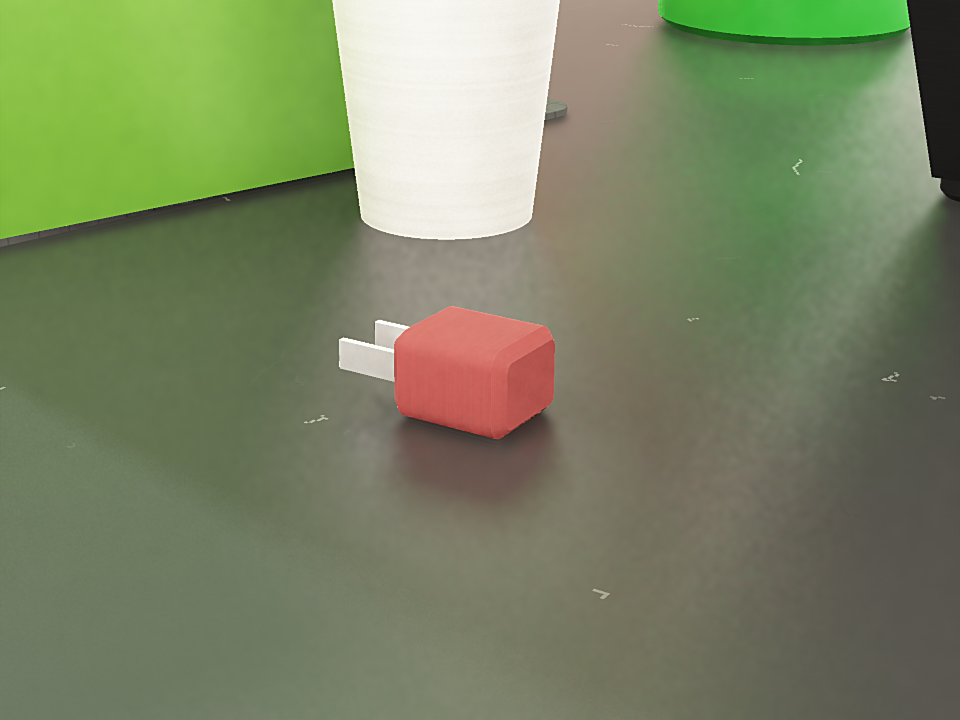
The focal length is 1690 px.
(1) Which of these two is further from the camera: pixel x=70, y=701, the plug at x=461, y=369? Tell me briefly.
Solution: I think the plug at x=461, y=369.
(2) Depth estimate for pixel x=621, y=333, please. Tell me briefly.
Solution: Depth: 388 millimeters.
(3) What's the as-the-crow-flies distance from the plug at x=461, y=369 to pixel x=450, y=44? Tell me briefly.
Solution: Around 131 millimeters.
(4) Pixel x=419, y=30 is how far from pixel x=70, y=701? Tell me briefly.
Solution: My estimate is 231 millimeters.
